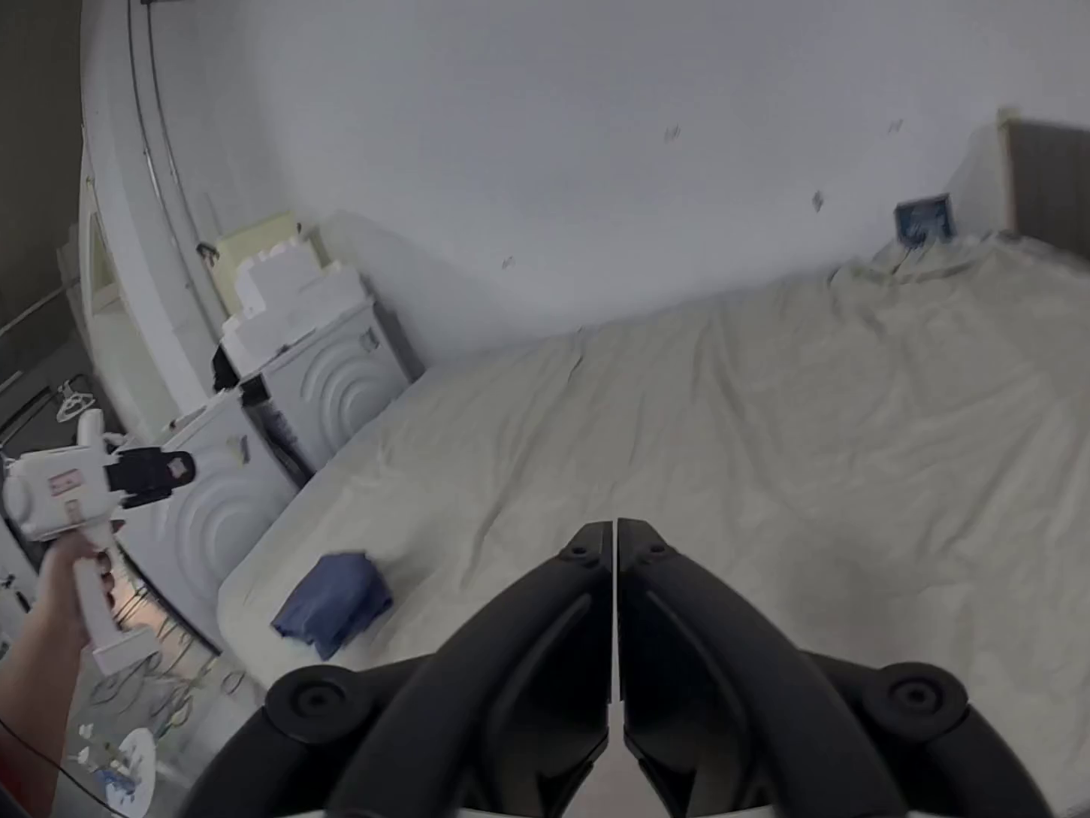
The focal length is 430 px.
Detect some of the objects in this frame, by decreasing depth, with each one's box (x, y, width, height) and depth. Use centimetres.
white washing machine: [241, 299, 176, 179], 117.4 cm
white styrofoam block: [235, 241, 86, 73], 112.4 cm
white styrofoam block: [222, 262, 145, 114], 103.1 cm
small dark blue box: [895, 194, 60, 53], 96.5 cm
dark blue folded cloth: [272, 552, 121, 107], 48.9 cm

